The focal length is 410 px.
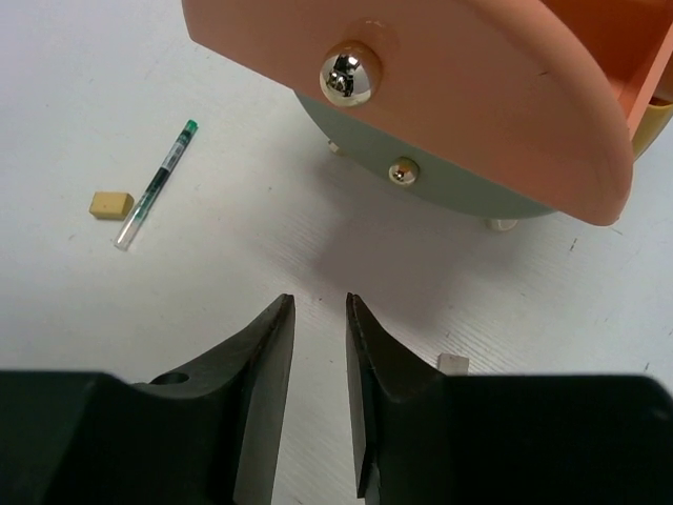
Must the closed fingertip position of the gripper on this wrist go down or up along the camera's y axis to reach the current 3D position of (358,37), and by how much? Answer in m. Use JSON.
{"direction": "up", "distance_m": 0.095}

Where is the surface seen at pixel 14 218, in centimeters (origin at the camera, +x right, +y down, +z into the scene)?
(-30.9, -3.9, 39.0)

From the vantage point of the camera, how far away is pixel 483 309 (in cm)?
31.8

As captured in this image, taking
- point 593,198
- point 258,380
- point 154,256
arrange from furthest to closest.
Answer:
1. point 154,256
2. point 593,198
3. point 258,380

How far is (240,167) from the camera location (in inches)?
15.26

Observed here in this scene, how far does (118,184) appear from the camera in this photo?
0.393 meters

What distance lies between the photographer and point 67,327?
13.52 inches

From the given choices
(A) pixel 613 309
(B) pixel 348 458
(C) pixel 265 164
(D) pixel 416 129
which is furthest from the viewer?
(C) pixel 265 164

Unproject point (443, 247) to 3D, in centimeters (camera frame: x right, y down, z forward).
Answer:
(8.8, -0.9, 34.0)

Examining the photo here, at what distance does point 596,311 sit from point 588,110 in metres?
0.243

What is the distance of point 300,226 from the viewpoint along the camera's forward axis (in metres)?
0.359

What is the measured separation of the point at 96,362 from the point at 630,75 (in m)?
0.390

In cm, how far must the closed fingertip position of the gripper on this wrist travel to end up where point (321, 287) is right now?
18.8

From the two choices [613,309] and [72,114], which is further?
[72,114]

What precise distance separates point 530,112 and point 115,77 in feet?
1.528

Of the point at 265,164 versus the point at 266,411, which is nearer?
the point at 266,411

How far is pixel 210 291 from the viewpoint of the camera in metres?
0.344

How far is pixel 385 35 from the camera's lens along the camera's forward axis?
13.6 centimetres

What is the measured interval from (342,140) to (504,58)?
8.78 inches

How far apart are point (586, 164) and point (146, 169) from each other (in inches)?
14.85

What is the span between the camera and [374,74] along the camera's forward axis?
0.484 feet

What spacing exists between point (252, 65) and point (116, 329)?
25.2cm

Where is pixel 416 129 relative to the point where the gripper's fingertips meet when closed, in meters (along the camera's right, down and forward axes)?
(0.039, -0.069, 0.018)

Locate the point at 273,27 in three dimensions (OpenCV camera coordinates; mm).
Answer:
(-26, -94, 166)

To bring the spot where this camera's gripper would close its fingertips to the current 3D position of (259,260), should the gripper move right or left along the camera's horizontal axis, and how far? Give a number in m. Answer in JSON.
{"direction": "left", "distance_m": 0.060}

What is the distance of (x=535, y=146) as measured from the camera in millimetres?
141

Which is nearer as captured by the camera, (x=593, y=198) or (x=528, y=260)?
(x=593, y=198)
